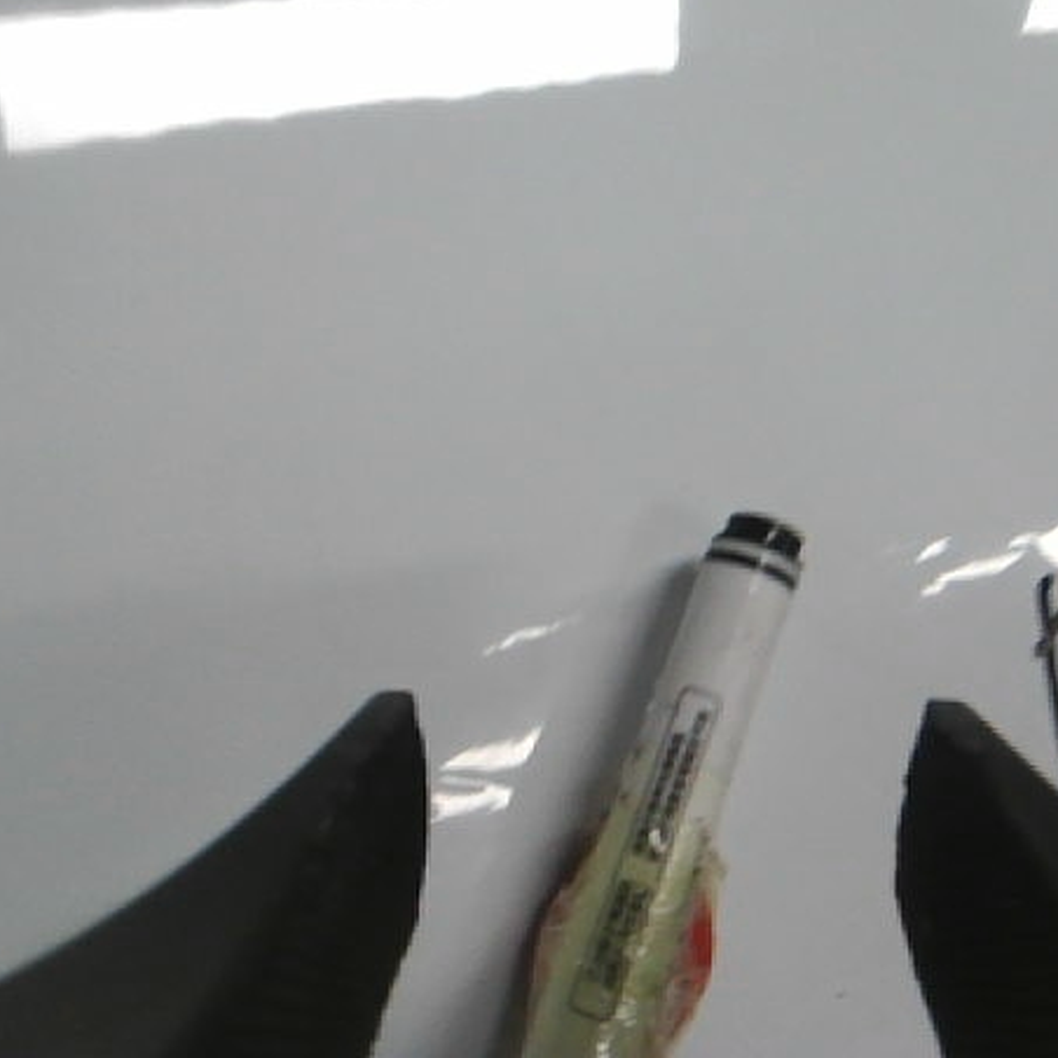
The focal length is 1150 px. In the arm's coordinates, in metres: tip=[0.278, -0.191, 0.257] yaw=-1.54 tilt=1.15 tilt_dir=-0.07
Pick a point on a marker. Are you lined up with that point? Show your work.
Marker: pixel (689, 789)
Spot straight below the gripper: (559, 998)
Error right in the picture ≈ 0.014 m
Error up in the picture ≈ 0.025 m
Picture right, in the arm's axes = (cos(yaw), sin(yaw)) = (cos(-1.54), sin(-1.54)) = (0.031, -1.000)
Picture up, in the arm's axes = (-sin(yaw), cos(yaw)) = (1.000, 0.031)
Move = error right * picture right + error up * picture up = 0.014 * (0.031, -1.000) + 0.025 * (1.000, 0.031) = (0.025, -0.013) m
Target = tip + move = (0.278, -0.191) + (0.025, -0.013) = (0.303, -0.204) m
Length of the move = sqrt(0.025^2 + (-0.013)^2) = 0.028 m
Lined up (within 0.02 m)? 0.028 >= 0.02, so no
